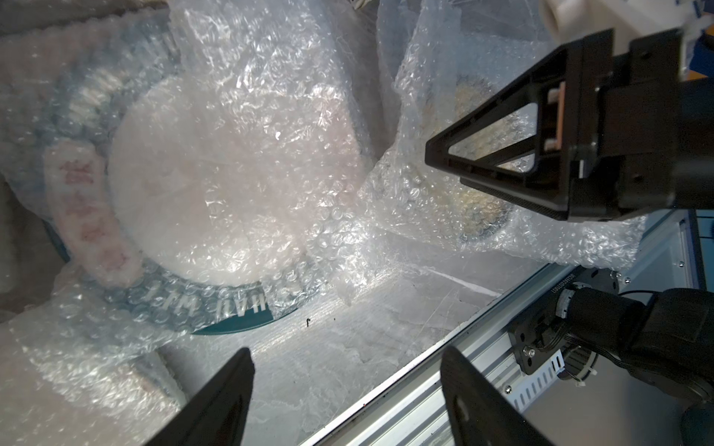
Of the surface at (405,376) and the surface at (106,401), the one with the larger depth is the surface at (405,376).
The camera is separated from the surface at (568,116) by 0.107 m.
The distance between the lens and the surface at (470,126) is 0.147 m.
